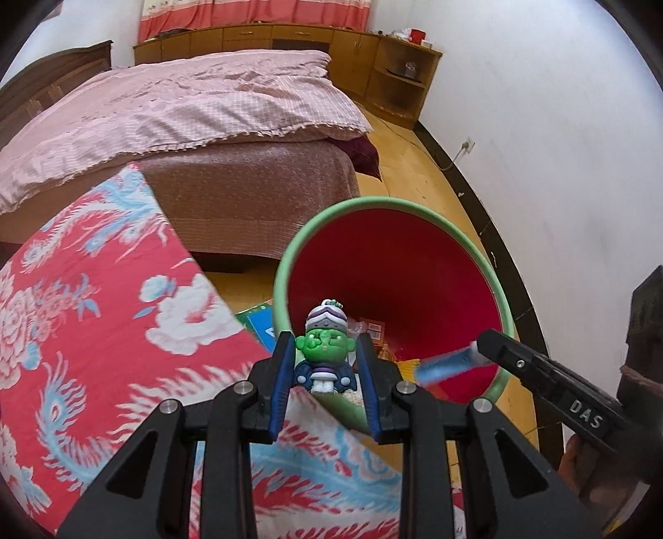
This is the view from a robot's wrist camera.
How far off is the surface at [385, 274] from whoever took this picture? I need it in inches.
13.8
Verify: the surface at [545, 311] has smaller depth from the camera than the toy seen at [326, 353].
no
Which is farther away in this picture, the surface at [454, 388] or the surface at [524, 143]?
surface at [524, 143]
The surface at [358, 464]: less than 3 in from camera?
no
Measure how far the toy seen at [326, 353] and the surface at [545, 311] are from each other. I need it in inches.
42.5
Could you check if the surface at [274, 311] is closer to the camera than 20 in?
yes
